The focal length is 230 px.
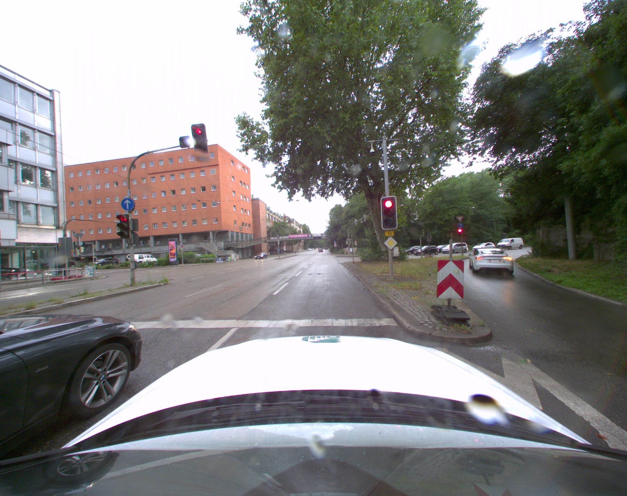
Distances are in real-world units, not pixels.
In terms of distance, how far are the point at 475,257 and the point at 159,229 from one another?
220 feet

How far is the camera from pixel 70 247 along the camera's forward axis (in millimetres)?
19037

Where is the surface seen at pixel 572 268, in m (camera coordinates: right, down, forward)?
(13.42, 1.14, 12.38)

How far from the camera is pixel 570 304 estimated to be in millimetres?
6486

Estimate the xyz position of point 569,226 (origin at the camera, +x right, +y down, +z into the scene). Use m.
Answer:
(16.32, -1.27, 15.22)

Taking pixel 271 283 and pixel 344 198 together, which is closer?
pixel 271 283

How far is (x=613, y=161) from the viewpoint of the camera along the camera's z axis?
5.86 m

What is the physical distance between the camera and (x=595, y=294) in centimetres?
739

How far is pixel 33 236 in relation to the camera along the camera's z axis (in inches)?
832

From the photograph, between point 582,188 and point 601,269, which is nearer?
point 601,269

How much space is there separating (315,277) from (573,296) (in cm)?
965

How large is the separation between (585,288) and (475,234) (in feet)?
196

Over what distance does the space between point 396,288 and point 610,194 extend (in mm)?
7080

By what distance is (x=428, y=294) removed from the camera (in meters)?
6.61

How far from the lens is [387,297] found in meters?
6.68

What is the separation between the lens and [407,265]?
15.9m

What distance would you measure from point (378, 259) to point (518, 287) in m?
12.9

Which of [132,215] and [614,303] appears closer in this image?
[614,303]

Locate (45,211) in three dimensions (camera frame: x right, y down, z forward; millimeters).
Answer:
(-27404, -3526, 23564)

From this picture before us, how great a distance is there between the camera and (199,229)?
5720cm

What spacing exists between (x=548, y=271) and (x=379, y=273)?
9.06 m

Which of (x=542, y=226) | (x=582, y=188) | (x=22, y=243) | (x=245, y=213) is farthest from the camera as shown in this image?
(x=245, y=213)

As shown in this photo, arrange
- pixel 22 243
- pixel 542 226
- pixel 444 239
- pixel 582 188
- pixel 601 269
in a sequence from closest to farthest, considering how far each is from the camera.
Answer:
pixel 601 269 < pixel 582 188 < pixel 542 226 < pixel 22 243 < pixel 444 239
